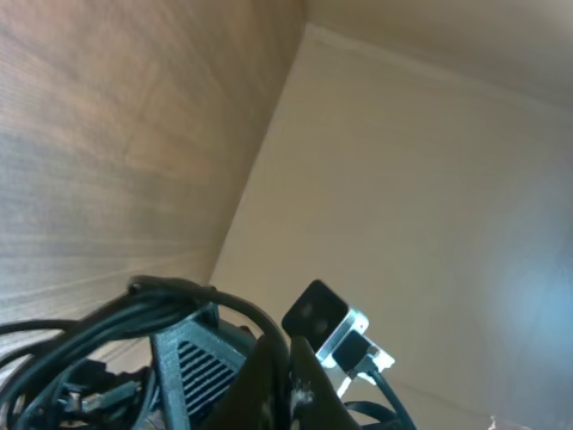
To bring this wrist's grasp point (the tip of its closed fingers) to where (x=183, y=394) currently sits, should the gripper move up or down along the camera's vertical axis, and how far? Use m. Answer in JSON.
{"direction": "down", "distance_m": 0.050}

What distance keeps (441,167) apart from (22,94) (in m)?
0.726

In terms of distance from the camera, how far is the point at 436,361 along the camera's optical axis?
0.781 meters

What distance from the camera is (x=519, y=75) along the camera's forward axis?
0.728 m

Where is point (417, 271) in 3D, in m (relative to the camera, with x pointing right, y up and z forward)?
(0.267, -0.116, 0.788)

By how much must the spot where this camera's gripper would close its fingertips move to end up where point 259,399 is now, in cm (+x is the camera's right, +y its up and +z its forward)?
(-0.4, 0.4, -3.3)

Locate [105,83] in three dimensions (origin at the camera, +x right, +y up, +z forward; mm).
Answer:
(-142, 104, 303)

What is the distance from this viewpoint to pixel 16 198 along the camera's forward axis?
0.857ft

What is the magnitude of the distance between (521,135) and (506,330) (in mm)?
390

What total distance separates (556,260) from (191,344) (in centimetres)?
81.8

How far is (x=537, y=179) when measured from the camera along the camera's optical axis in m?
0.762

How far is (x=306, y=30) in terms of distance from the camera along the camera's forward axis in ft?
2.683

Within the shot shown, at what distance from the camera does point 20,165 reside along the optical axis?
255mm

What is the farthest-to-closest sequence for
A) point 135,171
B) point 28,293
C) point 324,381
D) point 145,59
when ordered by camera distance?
point 135,171
point 145,59
point 28,293
point 324,381

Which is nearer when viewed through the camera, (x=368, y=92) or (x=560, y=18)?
(x=560, y=18)

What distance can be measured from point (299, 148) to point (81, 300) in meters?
0.542

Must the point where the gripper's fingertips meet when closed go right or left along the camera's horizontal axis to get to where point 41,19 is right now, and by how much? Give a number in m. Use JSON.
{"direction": "left", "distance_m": 0.146}

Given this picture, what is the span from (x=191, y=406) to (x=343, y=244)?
643 millimetres

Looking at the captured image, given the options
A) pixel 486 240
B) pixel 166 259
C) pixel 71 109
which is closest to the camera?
pixel 71 109

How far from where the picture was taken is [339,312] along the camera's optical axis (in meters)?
0.234

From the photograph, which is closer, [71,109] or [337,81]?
[71,109]

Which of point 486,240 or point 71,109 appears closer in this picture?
point 71,109

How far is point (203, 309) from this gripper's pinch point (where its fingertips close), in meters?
0.094

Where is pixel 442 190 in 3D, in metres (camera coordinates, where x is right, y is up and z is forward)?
(0.316, 0.050, 0.783)

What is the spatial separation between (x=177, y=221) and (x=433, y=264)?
52.1 centimetres

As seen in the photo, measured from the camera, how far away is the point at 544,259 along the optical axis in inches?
29.87

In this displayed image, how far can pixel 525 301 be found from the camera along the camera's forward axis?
763 mm
